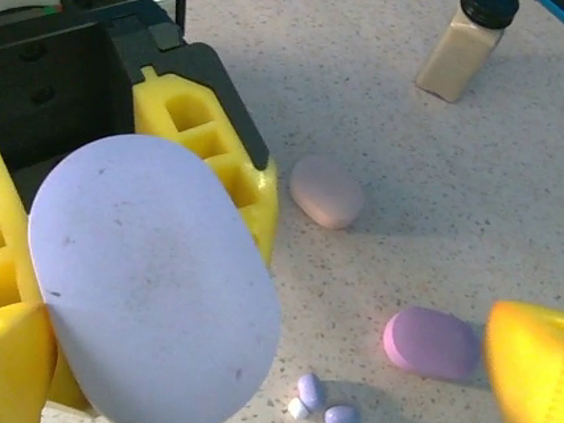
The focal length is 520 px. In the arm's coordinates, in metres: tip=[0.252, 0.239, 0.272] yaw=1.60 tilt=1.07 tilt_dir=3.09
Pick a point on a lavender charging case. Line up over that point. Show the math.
Lavender charging case: pixel (155, 283)
Where the gripper would land: (269, 330)
Error right in the picture: about -0.021 m
Error up in the picture: about 0.007 m
Picture right, in the arm's axes = (cos(yaw), sin(yaw)) = (cos(1.60), sin(1.60)) = (-0.029, 1.000)
Picture up, in the arm's axes = (-sin(yaw), cos(yaw)) = (-1.000, -0.029)
Move = error right * picture right + error up * picture up = -0.021 * (-0.029, 1.000) + 0.007 * (-1.000, -0.029) = (-0.006, -0.021) m
Target = tip + move = (0.252, 0.239) + (-0.006, -0.021) = (0.246, 0.218) m
Distance to move = sqrt((-0.006)^2 + (-0.021)^2) = 0.022 m
Lined up before the move (within 0.02 m)? 0.022 >= 0.02, so no
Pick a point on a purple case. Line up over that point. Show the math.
Purple case: pixel (432, 340)
Where the gripper would land: (269, 330)
Error right in the picture: about 0.141 m
Error up in the picture: about 0.055 m
Picture right, in the arm's axes = (cos(yaw), sin(yaw)) = (cos(1.60), sin(1.60)) = (-0.029, 1.000)
Picture up, in the arm's axes = (-sin(yaw), cos(yaw)) = (-1.000, -0.029)
Move = error right * picture right + error up * picture up = 0.141 * (-0.029, 1.000) + 0.055 * (-1.000, -0.029) = (-0.059, 0.139) m
Target = tip + move = (0.252, 0.239) + (-0.059, 0.139) = (0.193, 0.378) m
Distance to move = sqrt((-0.059)^2 + 0.139^2) = 0.151 m
Lined up before the move (within 0.02 m)? 0.151 >= 0.02, so no
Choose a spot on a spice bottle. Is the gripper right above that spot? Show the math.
Spice bottle: pixel (469, 41)
Where the gripper would land: (269, 330)
Error right in the picture: about 0.191 m
Error up in the picture: about 0.273 m
Picture right, in the arm's axes = (cos(yaw), sin(yaw)) = (cos(1.60), sin(1.60)) = (-0.029, 1.000)
Picture up, in the arm's axes = (-sin(yaw), cos(yaw)) = (-1.000, -0.029)
Move = error right * picture right + error up * picture up = 0.191 * (-0.029, 1.000) + 0.273 * (-1.000, -0.029) = (-0.279, 0.183) m
Target = tip + move = (0.252, 0.239) + (-0.279, 0.183) = (-0.027, 0.422) m
Distance to move = sqrt((-0.279)^2 + 0.183^2) = 0.334 m
Lined up (within 0.02 m)? 0.334 >= 0.02, so no
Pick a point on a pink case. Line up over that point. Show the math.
Pink case: pixel (328, 191)
Where the gripper would land: (269, 330)
Error right in the picture: about 0.080 m
Error up in the picture: about 0.159 m
Picture right, in the arm's axes = (cos(yaw), sin(yaw)) = (cos(1.60), sin(1.60)) = (-0.029, 1.000)
Picture up, in the arm's axes = (-sin(yaw), cos(yaw)) = (-1.000, -0.029)
Move = error right * picture right + error up * picture up = 0.080 * (-0.029, 1.000) + 0.159 * (-1.000, -0.029) = (-0.161, 0.075) m
Target = tip + move = (0.252, 0.239) + (-0.161, 0.075) = (0.091, 0.314) m
Distance to move = sqrt((-0.161)^2 + 0.075^2) = 0.178 m
Lined up before the move (within 0.02 m)? 0.178 >= 0.02, so no
